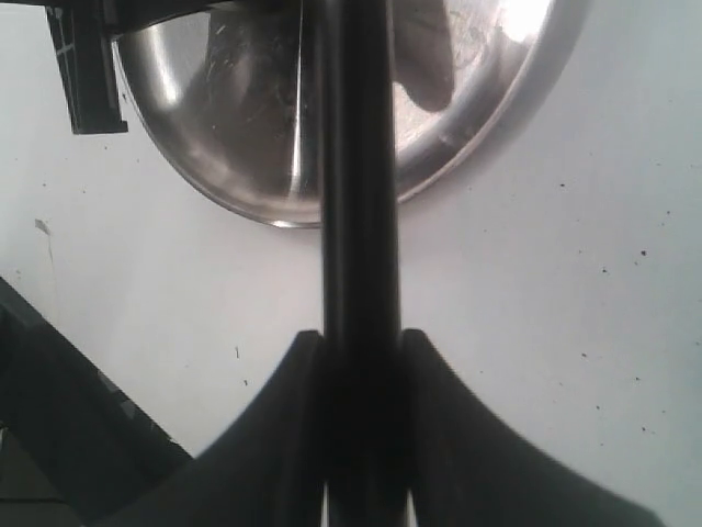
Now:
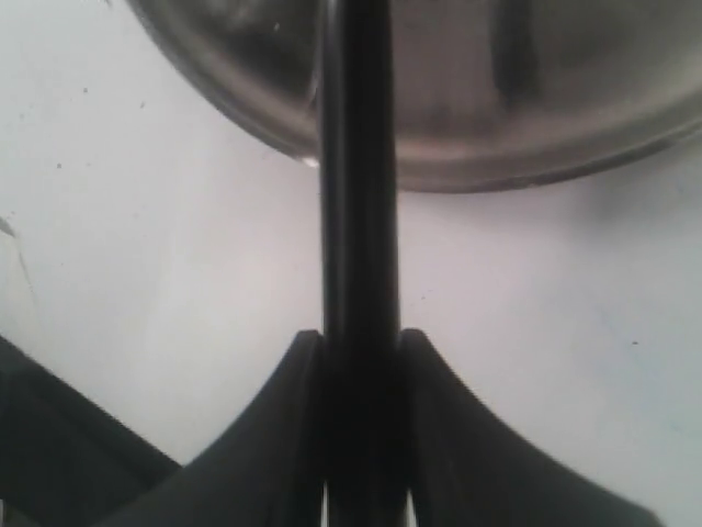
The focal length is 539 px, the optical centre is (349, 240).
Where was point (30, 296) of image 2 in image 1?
[51, 276]
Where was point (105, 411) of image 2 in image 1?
[88, 361]
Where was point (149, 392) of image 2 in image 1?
[118, 348]
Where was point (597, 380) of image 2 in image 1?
hidden
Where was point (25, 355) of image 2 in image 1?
[41, 317]
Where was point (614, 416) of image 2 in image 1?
hidden
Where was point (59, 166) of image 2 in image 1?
[85, 191]
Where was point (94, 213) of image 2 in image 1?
[101, 223]
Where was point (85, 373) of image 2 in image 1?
[78, 333]
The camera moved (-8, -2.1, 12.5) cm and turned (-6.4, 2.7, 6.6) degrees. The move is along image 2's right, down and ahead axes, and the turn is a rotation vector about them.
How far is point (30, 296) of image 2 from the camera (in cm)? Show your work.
Same point in image 1: (51, 276)
Lens distortion: small
Corrected for the turn = (51, 276) rotated by (6.4, -2.7, -6.6) degrees = (21, 252)
Disparity in y = 252 - 296 = -44 px
Pixels from centre = 252 - 240 = 12 px
Depth = (focal length × move down - pixels from centre × move ahead) / disparity = (539 × (-2.1) - 12 × 12.5) / (-44) = (-1131.9 - 150) / (-44) = -1281.9 / (-44) = 29.1 cm
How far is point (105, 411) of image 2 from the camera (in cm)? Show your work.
Same point in image 1: (88, 361)
Lens distortion: small
Corrected for the turn = (88, 361) rotated by (6.4, -2.7, -6.6) degrees = (74, 332)
Disparity in y = 332 - 411 = -79 px
Pixels from centre = 332 - 240 = 92 px
Depth = (focal length × move down - pixels from centre × move ahead) / disparity = (539 × (-2.1) - 92 × 12.5) / (-79) = (-1131.9 - 1150) / (-79) = -2281.9 / (-79) = 28.9 cm
